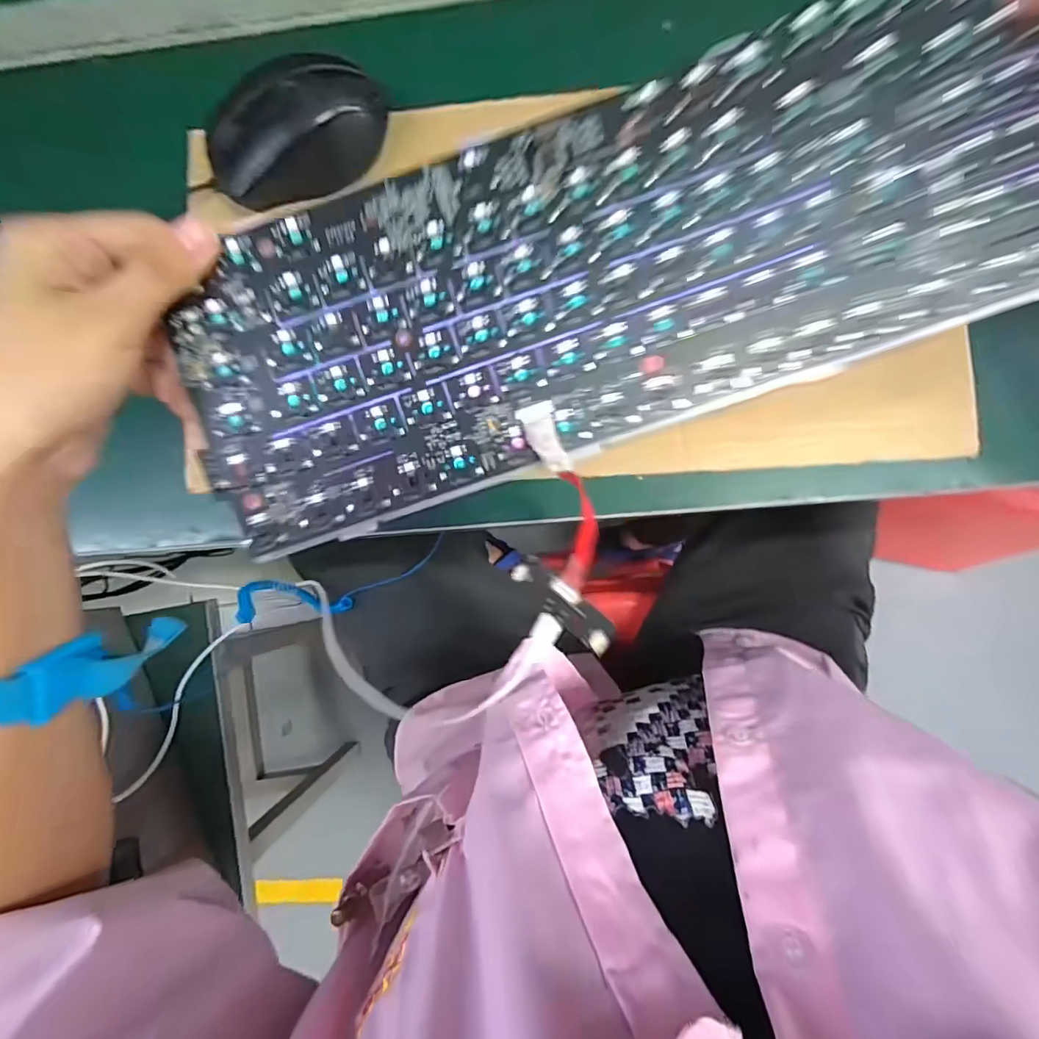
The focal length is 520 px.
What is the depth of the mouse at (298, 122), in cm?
27.3
